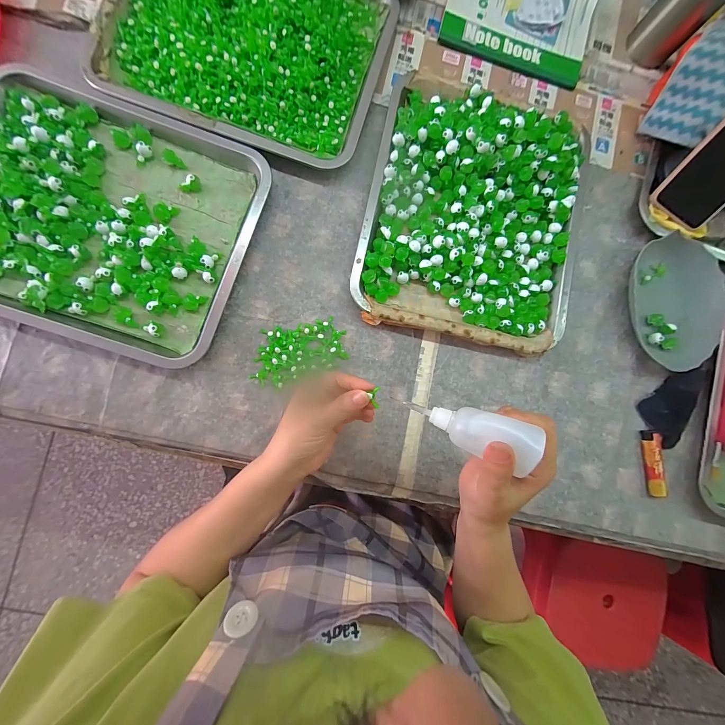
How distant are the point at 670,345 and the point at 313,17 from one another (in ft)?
1.881

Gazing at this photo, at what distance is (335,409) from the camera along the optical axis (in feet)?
0.911

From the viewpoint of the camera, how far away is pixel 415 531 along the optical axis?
0.439 m

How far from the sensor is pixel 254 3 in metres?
0.348

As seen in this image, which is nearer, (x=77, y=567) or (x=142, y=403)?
(x=142, y=403)

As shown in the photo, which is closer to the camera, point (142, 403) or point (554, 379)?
point (142, 403)

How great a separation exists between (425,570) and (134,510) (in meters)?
1.014

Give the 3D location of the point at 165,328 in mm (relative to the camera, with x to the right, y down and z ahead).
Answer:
(-216, -37, 342)

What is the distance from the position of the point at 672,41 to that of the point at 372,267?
495 mm

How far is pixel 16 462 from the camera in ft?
3.200

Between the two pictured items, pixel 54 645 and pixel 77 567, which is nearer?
pixel 54 645

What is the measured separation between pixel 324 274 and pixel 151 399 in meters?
0.237

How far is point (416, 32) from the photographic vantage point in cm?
40.1

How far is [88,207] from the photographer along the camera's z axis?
33.8 cm

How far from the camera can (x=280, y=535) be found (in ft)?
1.278

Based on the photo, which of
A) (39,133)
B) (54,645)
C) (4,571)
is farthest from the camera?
(4,571)

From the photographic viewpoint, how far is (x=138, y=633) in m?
0.237

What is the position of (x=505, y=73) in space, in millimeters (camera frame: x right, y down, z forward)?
(189, -381, 411)

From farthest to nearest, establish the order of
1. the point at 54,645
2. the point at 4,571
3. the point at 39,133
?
1. the point at 4,571
2. the point at 39,133
3. the point at 54,645

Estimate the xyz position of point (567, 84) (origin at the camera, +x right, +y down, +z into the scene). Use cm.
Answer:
(27.3, -37.1, 41.6)

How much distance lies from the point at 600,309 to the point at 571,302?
3.8cm

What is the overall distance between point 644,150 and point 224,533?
0.688 metres

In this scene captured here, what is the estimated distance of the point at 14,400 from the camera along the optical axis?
0.325 meters
